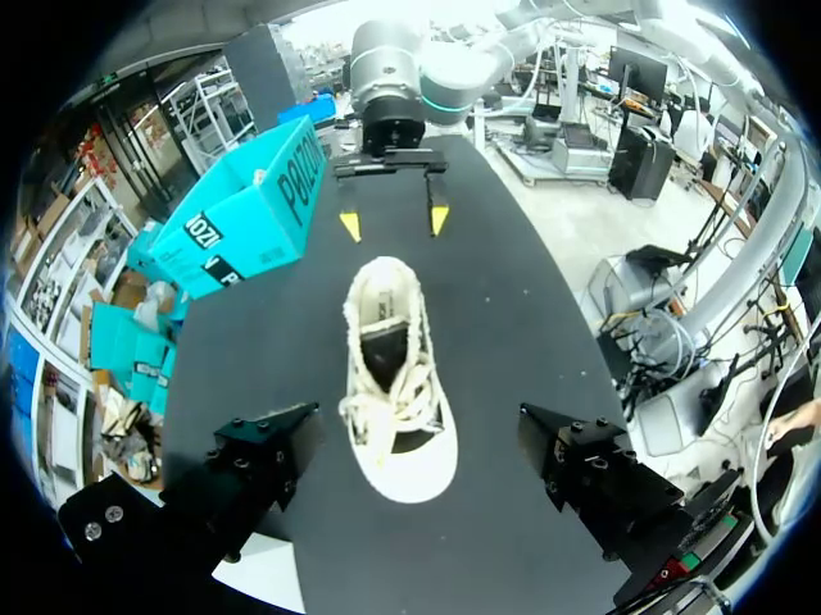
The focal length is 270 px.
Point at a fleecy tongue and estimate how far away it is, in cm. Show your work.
Pixel: (382, 345)
Endpoints: (364, 354), (406, 356)
Size in pixels = sqrt((406 - 364)**2 + (356 - 354)**2) = 42 px
Actual size ~ 3.4 cm
Depth = focal length * actual size / size in pixels = 270 * 3.4 / 42 = 21.9 cm
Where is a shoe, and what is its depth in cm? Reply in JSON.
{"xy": [394, 410], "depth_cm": 19.1}
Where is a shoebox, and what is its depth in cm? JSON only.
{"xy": [240, 224], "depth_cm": 32.8}
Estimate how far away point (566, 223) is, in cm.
139.8
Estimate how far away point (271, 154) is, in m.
0.563
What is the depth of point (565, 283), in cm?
32.6
